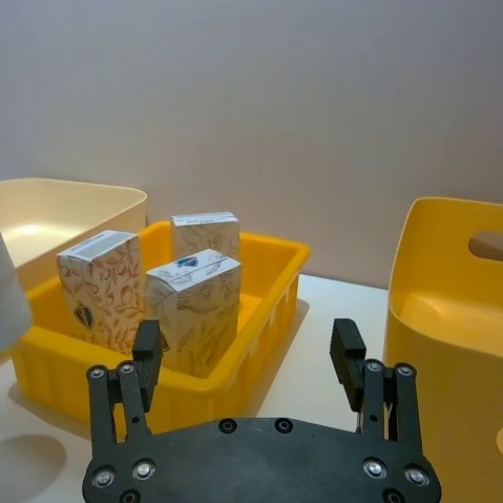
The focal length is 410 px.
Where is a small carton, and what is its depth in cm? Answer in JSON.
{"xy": [191, 292], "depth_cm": 26.8}
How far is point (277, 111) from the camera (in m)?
0.468
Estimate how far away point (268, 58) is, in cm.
45.2
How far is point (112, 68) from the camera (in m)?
0.530
